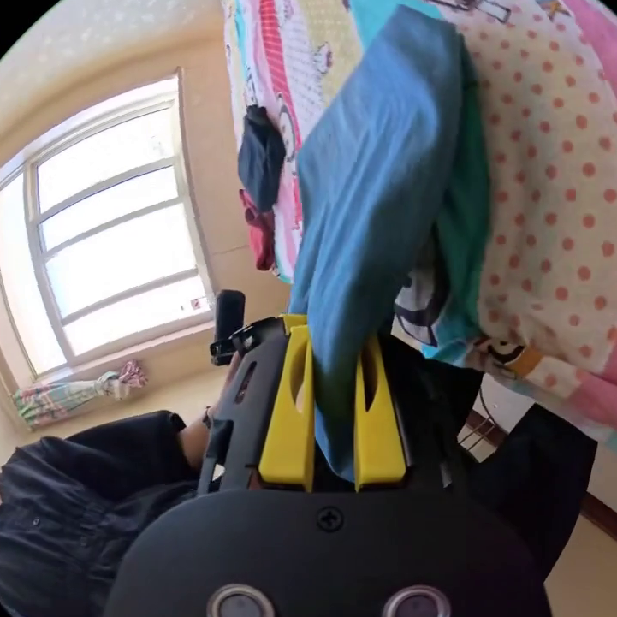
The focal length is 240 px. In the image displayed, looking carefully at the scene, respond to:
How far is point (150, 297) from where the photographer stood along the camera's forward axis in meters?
1.556

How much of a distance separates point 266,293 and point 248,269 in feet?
0.678

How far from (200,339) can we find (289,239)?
1298 mm

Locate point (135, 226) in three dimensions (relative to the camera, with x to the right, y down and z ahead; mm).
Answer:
(-1206, -596, 1397)

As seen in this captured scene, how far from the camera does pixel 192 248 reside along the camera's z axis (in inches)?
60.42

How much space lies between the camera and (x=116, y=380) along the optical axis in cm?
132.7

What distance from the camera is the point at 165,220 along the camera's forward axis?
4.808ft

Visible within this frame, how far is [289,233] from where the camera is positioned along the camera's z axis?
1.812ft

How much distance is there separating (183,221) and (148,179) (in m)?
0.420

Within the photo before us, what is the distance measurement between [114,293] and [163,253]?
48.8 cm

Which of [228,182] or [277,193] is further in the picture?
[228,182]

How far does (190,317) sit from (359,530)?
1809mm

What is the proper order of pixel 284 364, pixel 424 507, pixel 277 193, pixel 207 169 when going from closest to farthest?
pixel 424 507 → pixel 284 364 → pixel 277 193 → pixel 207 169

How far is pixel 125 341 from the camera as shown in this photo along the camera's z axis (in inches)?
59.91

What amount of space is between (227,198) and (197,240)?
354 millimetres

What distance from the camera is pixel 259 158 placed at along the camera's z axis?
21.42 inches

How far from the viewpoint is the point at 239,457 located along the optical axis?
6.0 cm

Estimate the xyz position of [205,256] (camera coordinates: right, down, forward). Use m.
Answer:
(-0.638, -0.332, 1.417)

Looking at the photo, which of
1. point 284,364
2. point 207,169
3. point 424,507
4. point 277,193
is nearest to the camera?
point 424,507

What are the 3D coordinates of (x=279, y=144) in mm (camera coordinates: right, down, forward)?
(-70, -371, 476)

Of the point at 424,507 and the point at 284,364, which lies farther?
the point at 284,364

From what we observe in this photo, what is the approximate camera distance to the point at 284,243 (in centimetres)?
61.1
